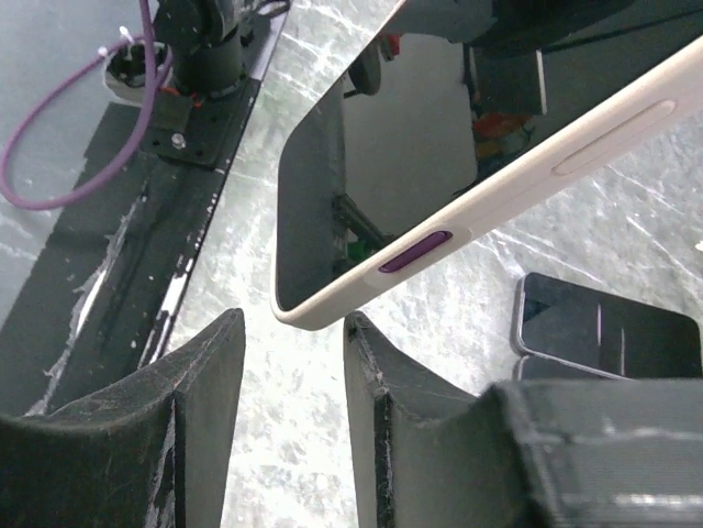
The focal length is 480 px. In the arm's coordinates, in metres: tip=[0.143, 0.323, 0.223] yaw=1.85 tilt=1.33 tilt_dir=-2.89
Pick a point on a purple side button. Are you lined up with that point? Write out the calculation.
Purple side button: pixel (414, 251)
Spot straight below the gripper: (294, 321)
Error right in the image: about 0.023 m
Error up in the image: about -0.004 m
Image right, in the arm's axes = (cos(yaw), sin(yaw)) = (cos(1.85), sin(1.85)) = (-0.276, 0.961)
Image up, in the arm's axes = (-sin(yaw), cos(yaw)) = (-0.961, -0.276)
Move = error right * image right + error up * image up = 0.023 * (-0.276, 0.961) + (-0.004) * (-0.961, -0.276) = (-0.003, 0.023) m
Target = tip + move = (0.143, 0.323) + (-0.003, 0.023) = (0.140, 0.346) m
Length of the move = sqrt((-0.003)^2 + 0.023^2) = 0.023 m
Lined up (within 0.02 m)? 0.023 >= 0.02, so no
